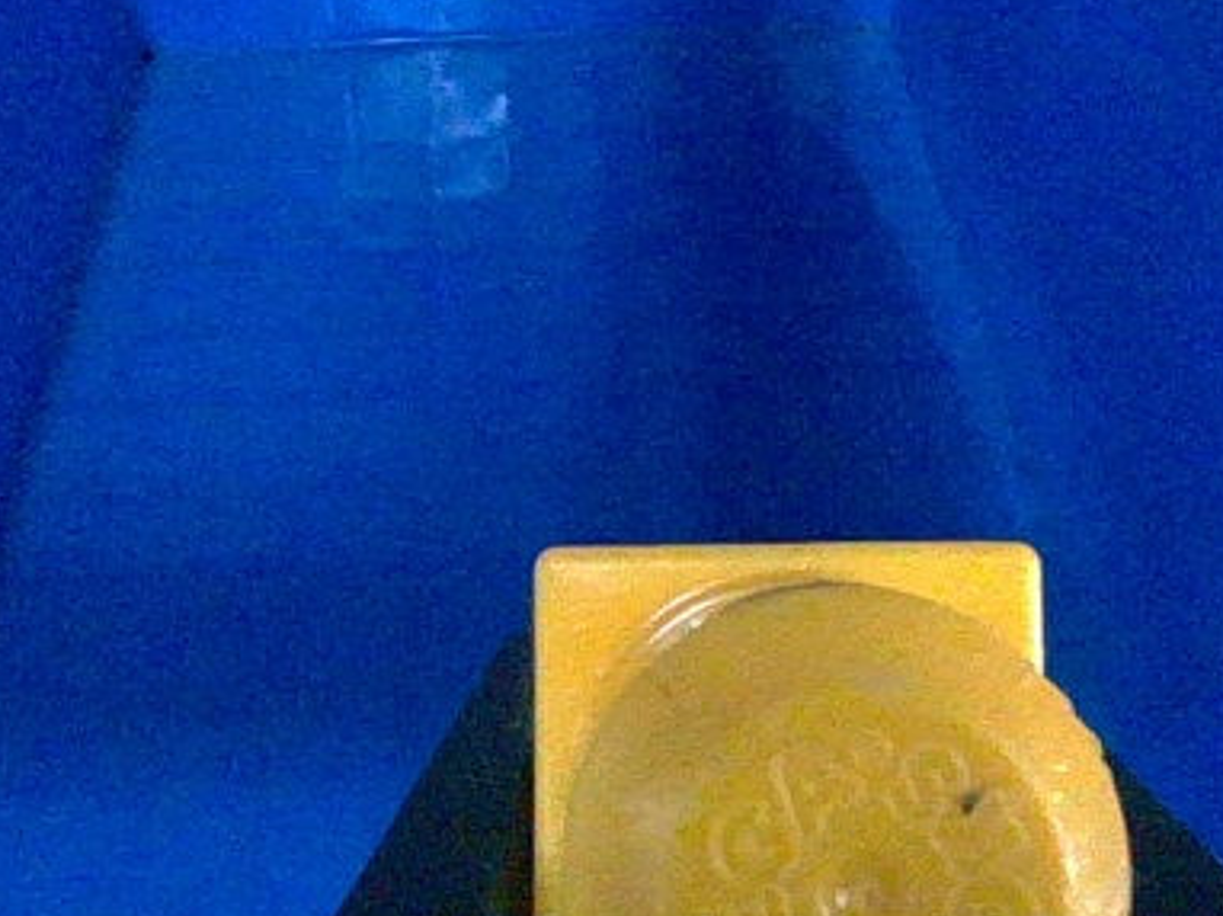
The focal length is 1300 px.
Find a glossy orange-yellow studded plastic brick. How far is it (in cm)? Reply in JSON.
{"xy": [808, 831], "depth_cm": 6.3}
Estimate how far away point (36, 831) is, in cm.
31.6
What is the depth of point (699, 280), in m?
0.43
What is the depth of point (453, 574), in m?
0.36
